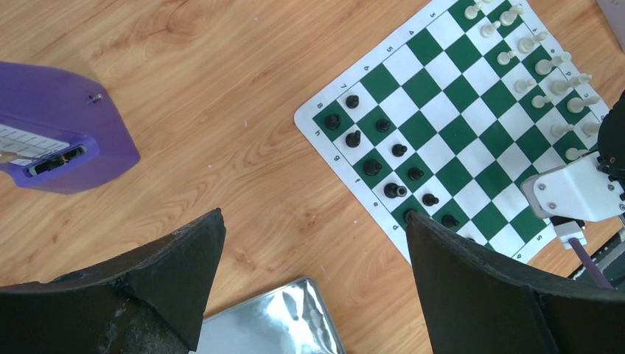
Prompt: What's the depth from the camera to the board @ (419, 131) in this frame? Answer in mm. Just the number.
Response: 394

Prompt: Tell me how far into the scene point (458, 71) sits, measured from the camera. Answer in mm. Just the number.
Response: 400

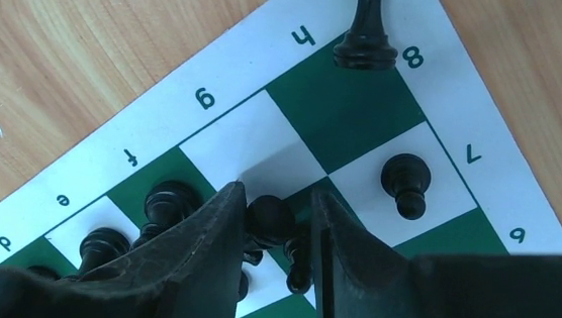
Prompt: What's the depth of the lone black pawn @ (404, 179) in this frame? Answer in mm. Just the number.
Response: 133

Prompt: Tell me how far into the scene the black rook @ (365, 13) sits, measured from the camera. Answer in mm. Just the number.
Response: 114

